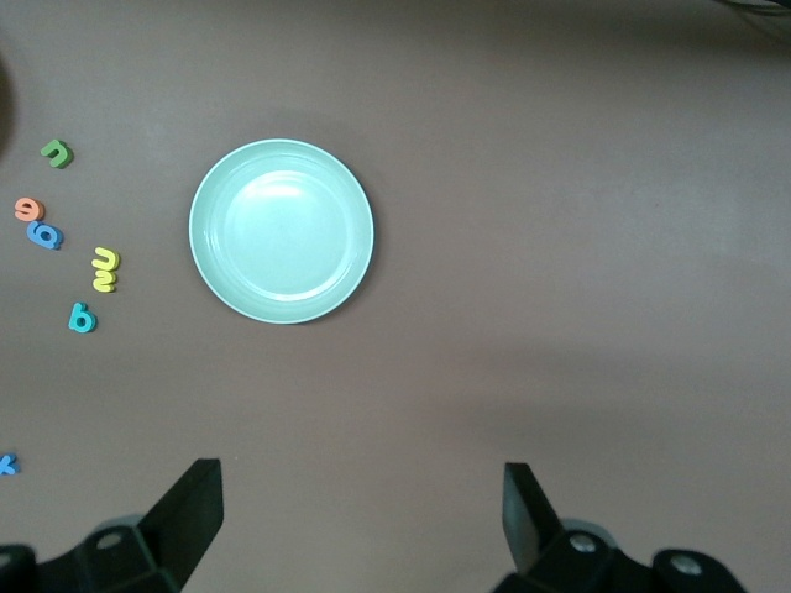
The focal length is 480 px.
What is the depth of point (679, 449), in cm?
59.3
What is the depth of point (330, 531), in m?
0.595
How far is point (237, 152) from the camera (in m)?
0.504
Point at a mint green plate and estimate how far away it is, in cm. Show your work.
Pixel: (282, 230)
Opposite edges: (215, 165), (348, 298)
Apparent size = √((348 - 215)² + (298 - 165)²) = 188 px
True size ≈ 20.0 cm
Depth = focal length · true size / apparent size = 480 · 20.0 / 188 = 51.1 cm
